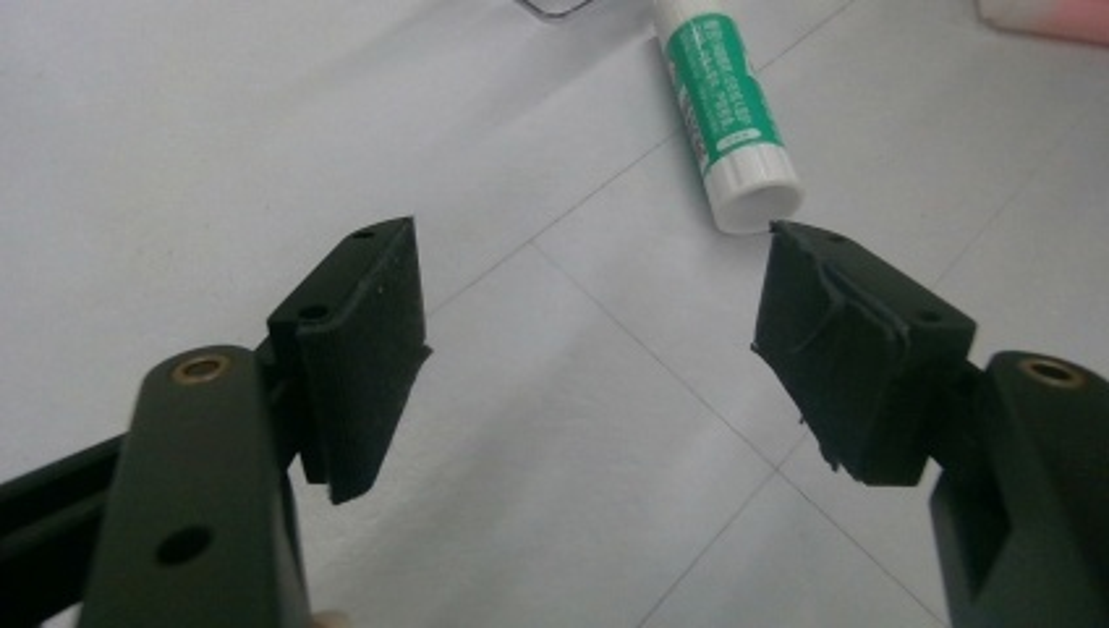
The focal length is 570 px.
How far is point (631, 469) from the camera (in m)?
0.14
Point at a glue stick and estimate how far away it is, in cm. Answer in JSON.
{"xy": [720, 111], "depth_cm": 16.7}
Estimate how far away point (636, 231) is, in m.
0.17
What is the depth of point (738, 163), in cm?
15.8
